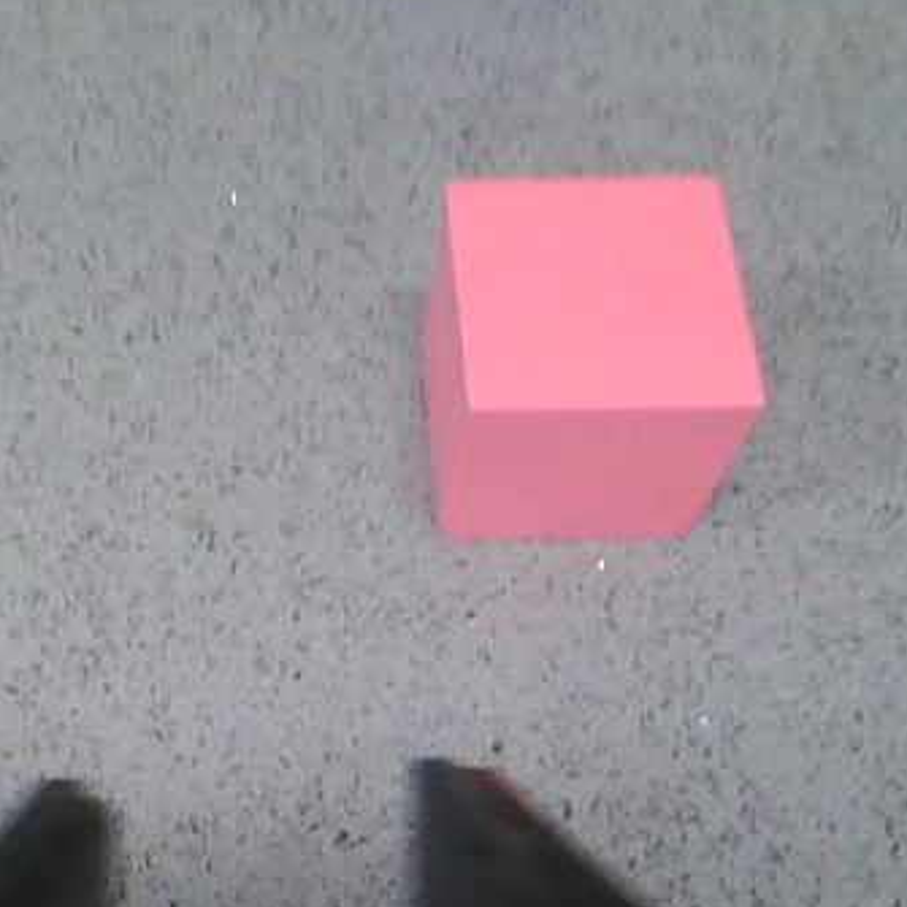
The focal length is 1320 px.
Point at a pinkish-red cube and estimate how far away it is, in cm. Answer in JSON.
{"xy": [591, 353], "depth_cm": 27.4}
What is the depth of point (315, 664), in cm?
31.0
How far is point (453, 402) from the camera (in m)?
0.290
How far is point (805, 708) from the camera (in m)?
0.304
